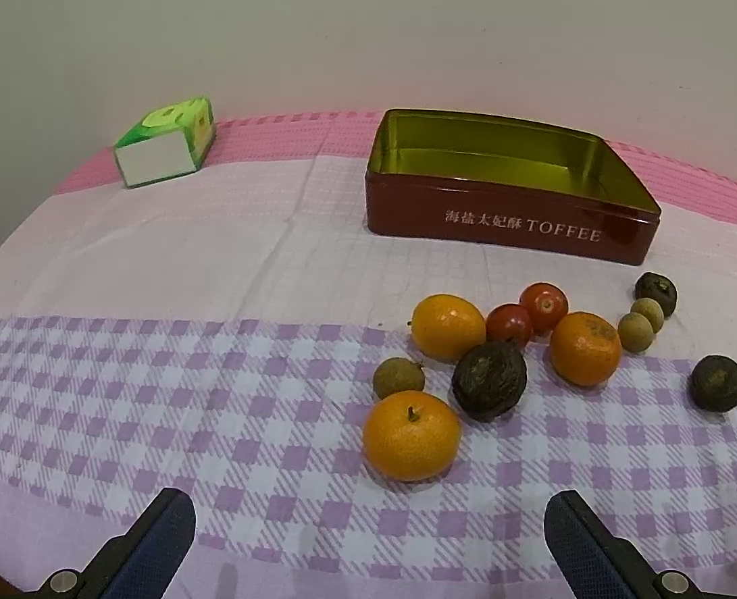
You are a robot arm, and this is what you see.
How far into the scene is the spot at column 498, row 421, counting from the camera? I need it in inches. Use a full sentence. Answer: The camera sees the spot at column 498, row 421 at a depth of 7.5 inches.
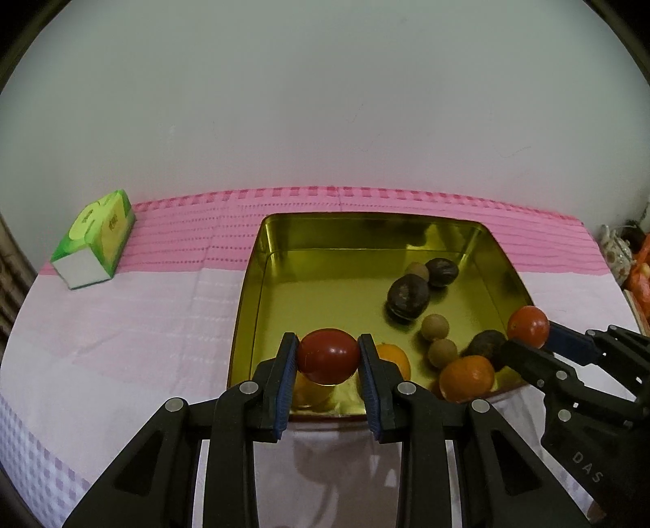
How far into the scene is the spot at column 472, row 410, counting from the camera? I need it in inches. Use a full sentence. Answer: The camera sees the spot at column 472, row 410 at a depth of 2.4 inches.
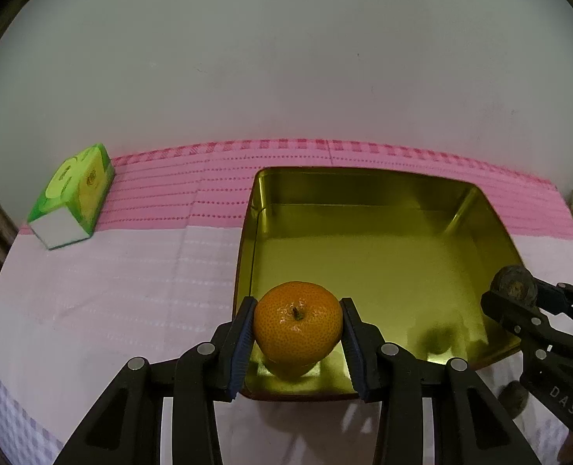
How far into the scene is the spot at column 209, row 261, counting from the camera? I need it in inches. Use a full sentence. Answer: The camera sees the spot at column 209, row 261 at a depth of 7.8 inches.
